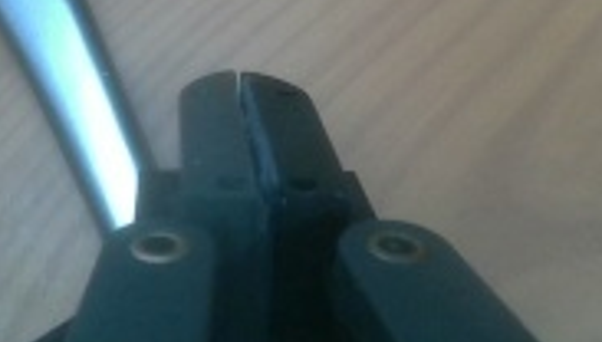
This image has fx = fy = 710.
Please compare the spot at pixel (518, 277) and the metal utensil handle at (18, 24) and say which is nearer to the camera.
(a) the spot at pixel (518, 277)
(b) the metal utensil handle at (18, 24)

b

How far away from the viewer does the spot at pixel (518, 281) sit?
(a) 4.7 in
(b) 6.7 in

a

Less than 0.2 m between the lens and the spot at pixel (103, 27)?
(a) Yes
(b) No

a

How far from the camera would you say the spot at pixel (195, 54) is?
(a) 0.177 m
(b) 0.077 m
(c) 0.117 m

c

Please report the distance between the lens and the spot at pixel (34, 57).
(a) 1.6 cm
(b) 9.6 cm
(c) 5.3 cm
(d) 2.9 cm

b

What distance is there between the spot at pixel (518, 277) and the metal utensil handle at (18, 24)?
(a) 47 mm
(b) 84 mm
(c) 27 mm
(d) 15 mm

b

